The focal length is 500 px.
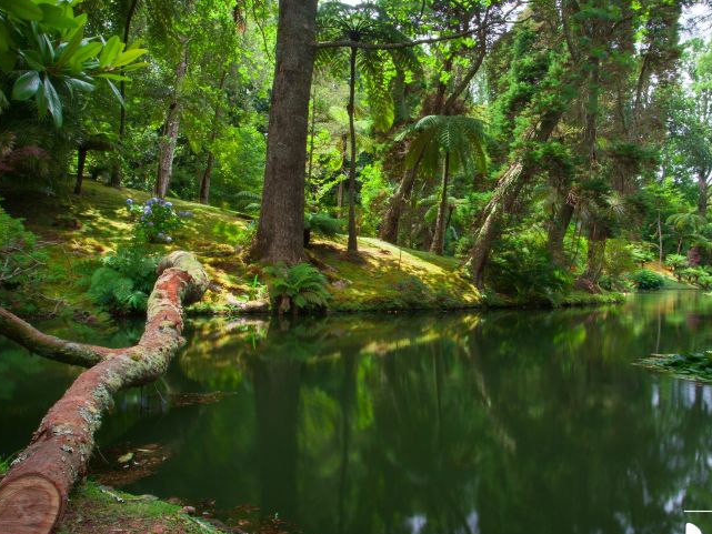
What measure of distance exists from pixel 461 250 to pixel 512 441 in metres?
13.2

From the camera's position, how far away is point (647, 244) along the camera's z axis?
32.5 metres

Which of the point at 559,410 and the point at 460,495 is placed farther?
the point at 559,410

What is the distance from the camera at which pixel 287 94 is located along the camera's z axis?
350 inches

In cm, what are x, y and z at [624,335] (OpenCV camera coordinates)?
(468, 120, 857)

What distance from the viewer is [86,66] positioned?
1.42 metres

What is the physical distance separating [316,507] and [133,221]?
9.16 meters

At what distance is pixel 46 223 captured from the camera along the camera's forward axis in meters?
9.18

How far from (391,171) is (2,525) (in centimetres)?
1552

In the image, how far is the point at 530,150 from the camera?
12.7m

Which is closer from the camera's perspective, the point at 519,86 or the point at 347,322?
the point at 347,322

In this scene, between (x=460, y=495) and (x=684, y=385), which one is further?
(x=684, y=385)

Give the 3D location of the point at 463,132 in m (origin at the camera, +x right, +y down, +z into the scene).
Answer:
(2.56, -3.17, 11.90)

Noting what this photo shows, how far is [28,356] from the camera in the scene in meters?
4.86

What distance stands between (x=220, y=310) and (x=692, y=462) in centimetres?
682

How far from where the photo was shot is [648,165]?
1448 centimetres

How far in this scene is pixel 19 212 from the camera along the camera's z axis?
30.3 feet

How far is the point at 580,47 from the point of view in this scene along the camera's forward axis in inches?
483

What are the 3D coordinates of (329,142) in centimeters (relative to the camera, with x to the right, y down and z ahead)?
(-107, -509, 2085)

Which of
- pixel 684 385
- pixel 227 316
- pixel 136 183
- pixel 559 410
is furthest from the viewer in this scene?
pixel 136 183

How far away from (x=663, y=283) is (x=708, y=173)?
10970mm

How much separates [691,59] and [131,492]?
23.3 metres

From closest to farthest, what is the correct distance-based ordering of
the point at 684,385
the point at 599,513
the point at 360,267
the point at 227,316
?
the point at 599,513 → the point at 684,385 → the point at 227,316 → the point at 360,267
